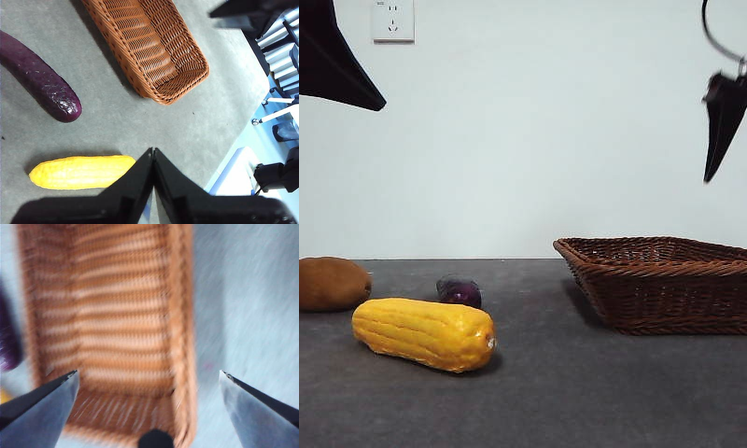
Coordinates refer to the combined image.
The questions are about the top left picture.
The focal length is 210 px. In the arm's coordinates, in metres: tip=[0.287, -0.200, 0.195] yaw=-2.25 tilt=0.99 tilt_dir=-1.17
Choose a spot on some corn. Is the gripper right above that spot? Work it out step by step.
Corn: pixel (82, 172)
Spot straight below the gripper: (76, 184)
Offset right in the picture ≈ 0.002 m
Offset up in the picture ≈ 0.013 m
Picture right, in the arm's axes = (cos(yaw), sin(yaw)) = (cos(-2.25), sin(-2.25)) = (-0.628, -0.778)
Picture up, in the arm's axes = (-sin(yaw), cos(yaw)) = (0.778, -0.628)
Move = offset right · picture right + offset up · picture up = 0.002 · (-0.628, -0.778) + 0.013 · (0.778, -0.628) = (0.009, -0.010) m
New position = tip + move = (0.287, -0.200) + (0.009, -0.010) = (0.296, -0.210) m
Distance to move = √(0.009² + (-0.010)²) = 0.013 m
Lined up (within 0.02 m)? 0.013 < 0.02, so yes
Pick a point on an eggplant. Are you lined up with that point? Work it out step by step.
Eggplant: pixel (40, 77)
Spot straight below the gripper: (76, 184)
Offset right in the picture ≈ -0.064 m
Offset up in the picture ≈ 0.118 m
Picture right, in the arm's axes = (cos(yaw), sin(yaw)) = (cos(-2.25), sin(-2.25)) = (-0.628, -0.778)
Picture up, in the arm's axes = (-sin(yaw), cos(yaw)) = (0.778, -0.628)
Move = offset right · picture right + offset up · picture up = -0.064 · (-0.628, -0.778) + 0.118 · (0.778, -0.628) = (0.132, -0.024) m
New position = tip + move = (0.287, -0.200) + (0.132, -0.024) = (0.419, -0.224) m
Distance to move = √(0.132² + (-0.024)²) = 0.134 m
Lined up (within 0.02 m)? 0.134 ≥ 0.02, so no
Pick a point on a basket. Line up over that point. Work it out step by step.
Basket: pixel (145, 44)
Spot straight below the gripper: (76, 184)
Offset right in the picture ≈ 0.099 m
Offset up in the picture ≈ 0.280 m
Picture right, in the arm's axes = (cos(yaw), sin(yaw)) = (cos(-2.25), sin(-2.25)) = (-0.628, -0.778)
Picture up, in the arm's axes = (-sin(yaw), cos(yaw)) = (0.778, -0.628)
Move = offset right · picture right + offset up · picture up = 0.099 · (-0.628, -0.778) + 0.280 · (0.778, -0.628) = (0.156, -0.253) m
New position = tip + move = (0.287, -0.200) + (0.156, -0.253) = (0.443, -0.453) m
Distance to move = √(0.156² + (-0.253)²) = 0.297 m
Lined up before the move (within 0.02 m)? 0.297 ≥ 0.02, so no
